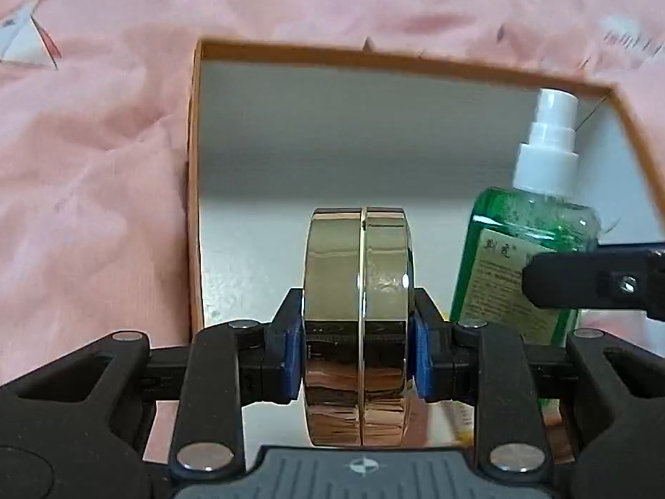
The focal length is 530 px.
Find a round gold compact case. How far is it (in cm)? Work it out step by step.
Position in the image: (358, 251)
Opposite edges: (304, 326), (408, 326)
Apparent span = 408 − 304 = 104 px
Real span ≈ 2.5 cm
Distance from the camera = focal length × real span ÷ apparent span = 530 × 2.5 ÷ 104 = 12.7 cm
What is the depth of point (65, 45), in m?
0.335
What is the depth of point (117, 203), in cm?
27.1
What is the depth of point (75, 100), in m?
0.311
